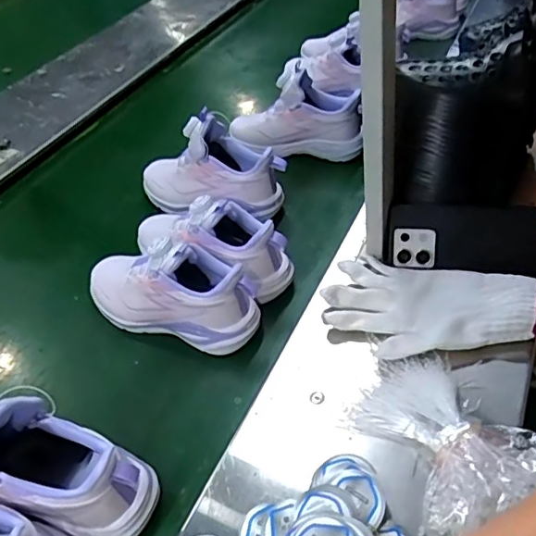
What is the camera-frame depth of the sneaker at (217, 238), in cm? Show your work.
Edges: (147, 218), (292, 280)
Physical size parallel to the image plane ≈ 19.1 cm
Apparent size = √((292 − 147)² + (280 − 218)²) = 158 px
Focal length ≈ 540 px
Distance = focal length × physical size ÷ apparent size = 540 × 19.1 ÷ 158 = 65.3 cm
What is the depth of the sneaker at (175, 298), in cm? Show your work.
Edges: (90, 272), (260, 319)
Physical size parallel to the image plane ≈ 19.8 cm
Apparent size = √((260 − 90)² + (319 − 272)²) = 176 px
Distance = focal length × physical size ÷ apparent size = 540 × 19.8 ÷ 176 = 60.8 cm
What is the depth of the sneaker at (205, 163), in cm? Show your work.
Edges: (144, 169), (285, 169)
Physical size parallel to the image plane ≈ 19.6 cm
Apparent size = 285 − 144 = 141 px
Distance = focal length × physical size ÷ apparent size = 540 × 19.6 ÷ 141 = 75.1 cm
